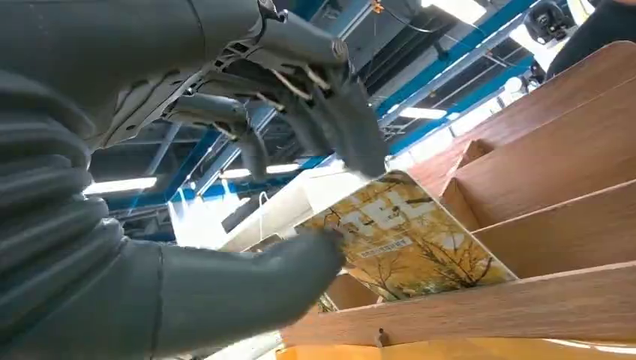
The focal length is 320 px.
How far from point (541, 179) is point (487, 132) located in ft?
0.222

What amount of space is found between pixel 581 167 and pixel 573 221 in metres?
0.066

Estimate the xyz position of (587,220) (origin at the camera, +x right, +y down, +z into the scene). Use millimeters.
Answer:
(76, 11, 91)

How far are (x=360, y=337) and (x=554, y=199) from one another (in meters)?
0.112

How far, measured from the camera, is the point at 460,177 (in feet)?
0.601

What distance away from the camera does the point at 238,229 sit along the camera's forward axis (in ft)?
2.435

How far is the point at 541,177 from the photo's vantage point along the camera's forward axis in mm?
154

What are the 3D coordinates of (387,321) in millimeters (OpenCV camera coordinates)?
(24, 53, 122)

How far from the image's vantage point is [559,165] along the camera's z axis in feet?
0.486

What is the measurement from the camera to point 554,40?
1.564 metres

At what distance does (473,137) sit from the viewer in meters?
0.222

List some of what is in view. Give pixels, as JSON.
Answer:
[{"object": "yellow printed card", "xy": [405, 244]}]

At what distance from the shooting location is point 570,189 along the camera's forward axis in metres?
0.146

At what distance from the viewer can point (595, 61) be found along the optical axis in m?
0.165
